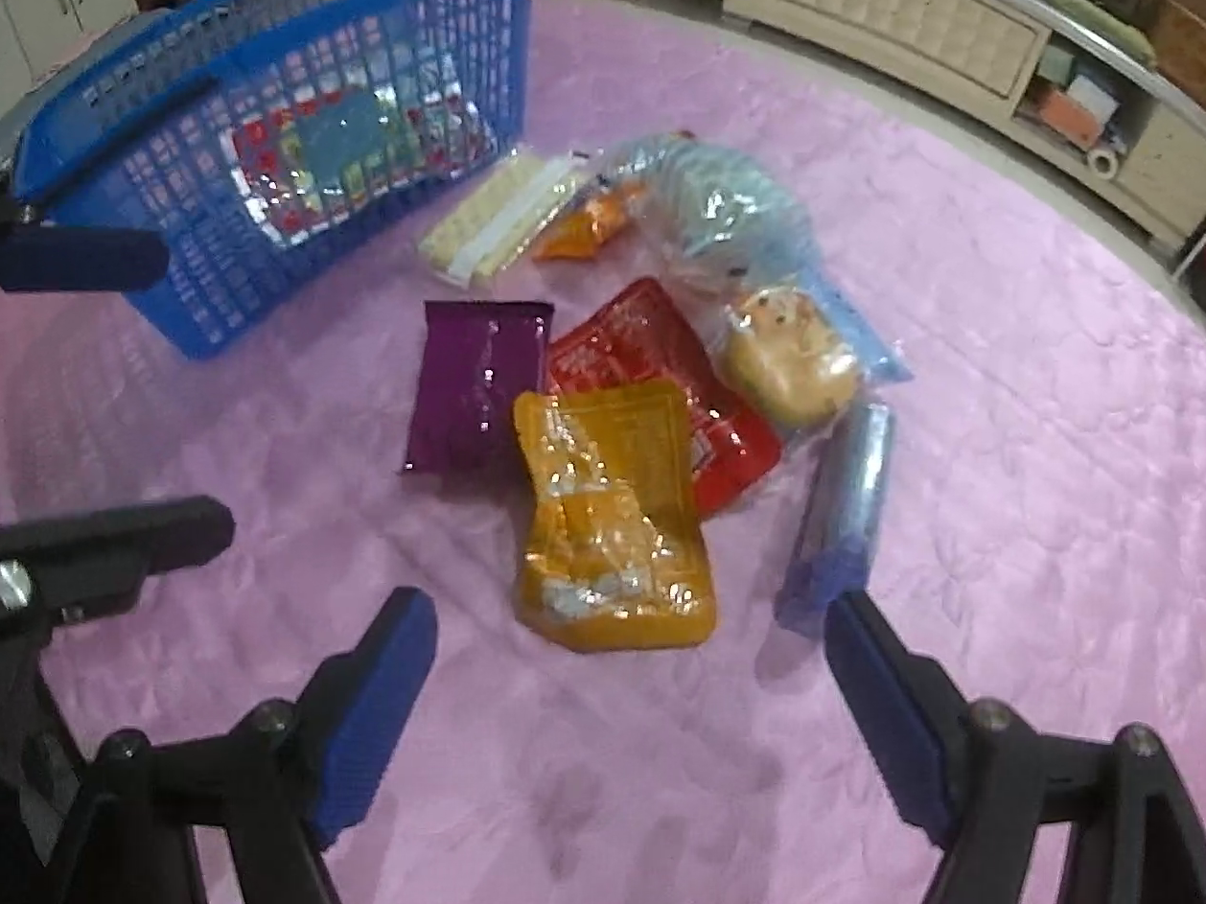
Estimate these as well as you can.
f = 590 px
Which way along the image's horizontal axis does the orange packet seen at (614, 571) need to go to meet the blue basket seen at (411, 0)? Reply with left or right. left
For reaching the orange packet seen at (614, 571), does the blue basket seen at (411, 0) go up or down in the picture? down
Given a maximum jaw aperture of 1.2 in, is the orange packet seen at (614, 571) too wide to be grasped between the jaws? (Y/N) Y
